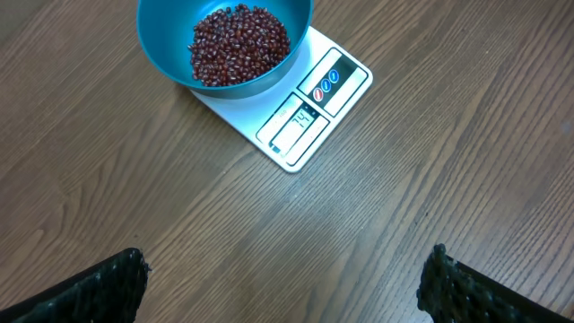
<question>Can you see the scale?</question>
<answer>Yes</answer>
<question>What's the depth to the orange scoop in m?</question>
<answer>I don't see any orange scoop in this image.</answer>
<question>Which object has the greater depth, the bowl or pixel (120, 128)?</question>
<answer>Pixel (120, 128)</answer>
